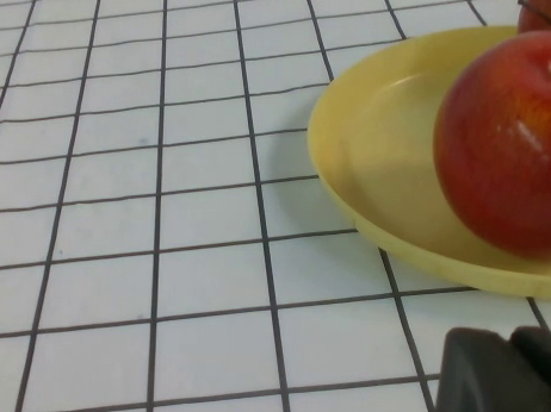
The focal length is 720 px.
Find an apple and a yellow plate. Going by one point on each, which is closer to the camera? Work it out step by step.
Apple: pixel (522, 149), depth ≈ 24.1 cm
Yellow plate: pixel (379, 161), depth ≈ 33.8 cm
Compare the depths: 24.1 < 33.8
Answer: apple
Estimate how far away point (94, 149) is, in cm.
37.8
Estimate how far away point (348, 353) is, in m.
0.263
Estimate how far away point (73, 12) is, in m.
0.505
